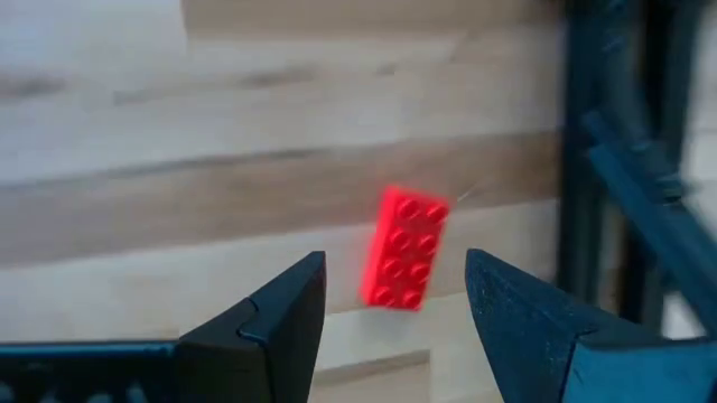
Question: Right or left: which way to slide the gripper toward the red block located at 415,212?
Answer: Looks like right.

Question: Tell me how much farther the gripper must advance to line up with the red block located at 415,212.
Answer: About 8.6 cm along the axis.

